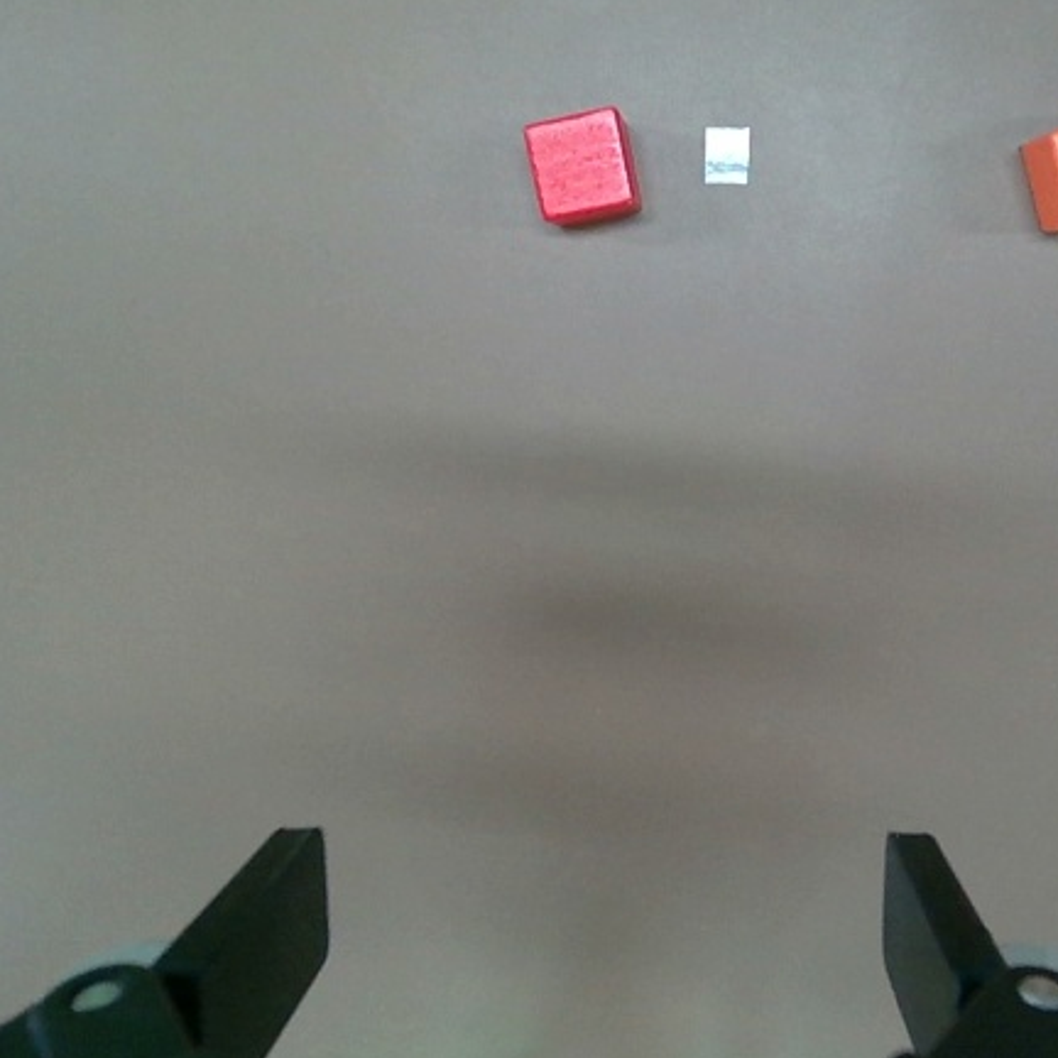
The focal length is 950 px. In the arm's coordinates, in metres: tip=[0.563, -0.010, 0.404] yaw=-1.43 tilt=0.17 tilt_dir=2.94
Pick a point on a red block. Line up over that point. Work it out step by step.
Red block: pixel (581, 160)
Spot straight below the gripper: (690, 427)
Error right in the image ~ -0.052 m
Error up in the image ~ 0.149 m
Image right, in the arm's axes = (cos(yaw), sin(yaw)) = (cos(-1.43), sin(-1.43)) = (0.140, -0.990)
Image up, in the arm's axes = (-sin(yaw), cos(yaw)) = (0.990, 0.140)
Move = error right * image right + error up * image up = -0.052 * (0.140, -0.990) + 0.149 * (0.990, 0.140) = (0.140, 0.072) m
New position = tip + move = (0.563, -0.010) + (0.140, 0.072) = (0.703, 0.062) m
Distance to move = sqrt(0.140**2 + 0.072**2) = 0.157 m
Lined up to begin with (within 0.02 m)? 0.157 >= 0.02, so no
